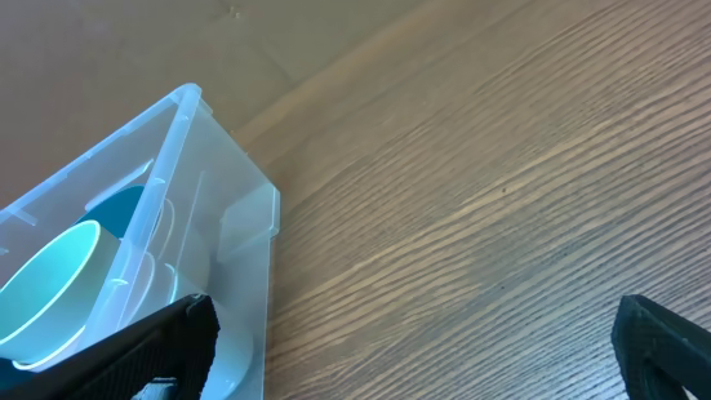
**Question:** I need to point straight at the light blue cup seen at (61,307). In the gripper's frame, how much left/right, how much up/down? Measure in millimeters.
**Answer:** 173 millimeters to the left; 78 millimeters down

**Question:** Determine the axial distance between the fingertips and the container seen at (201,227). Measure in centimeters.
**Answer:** ~18.3 centimeters

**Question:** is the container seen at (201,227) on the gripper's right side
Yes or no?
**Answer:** no

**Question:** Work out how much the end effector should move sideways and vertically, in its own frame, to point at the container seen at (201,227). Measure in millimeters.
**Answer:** 151 millimeters to the left; 95 millimeters down

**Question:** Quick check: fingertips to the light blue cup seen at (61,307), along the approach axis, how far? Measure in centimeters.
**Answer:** ~8.4 centimeters

